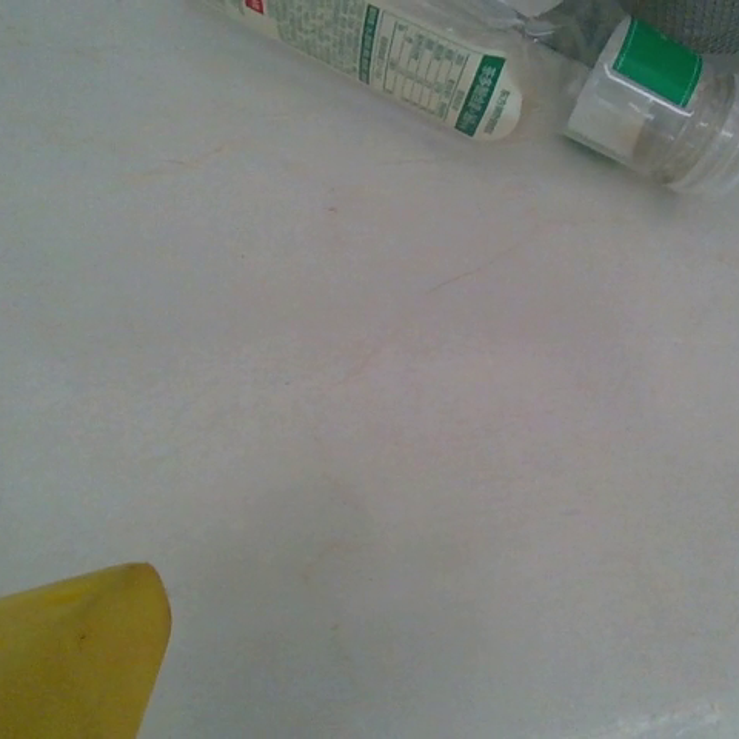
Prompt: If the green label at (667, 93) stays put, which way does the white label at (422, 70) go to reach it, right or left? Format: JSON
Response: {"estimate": "right"}

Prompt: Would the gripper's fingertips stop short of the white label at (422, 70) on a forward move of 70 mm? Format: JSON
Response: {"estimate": true}

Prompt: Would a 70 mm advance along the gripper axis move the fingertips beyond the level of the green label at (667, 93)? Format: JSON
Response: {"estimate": false}

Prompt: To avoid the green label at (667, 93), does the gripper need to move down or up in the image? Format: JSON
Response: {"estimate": "down"}

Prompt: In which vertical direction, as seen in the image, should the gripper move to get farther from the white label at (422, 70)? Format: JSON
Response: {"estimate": "down"}

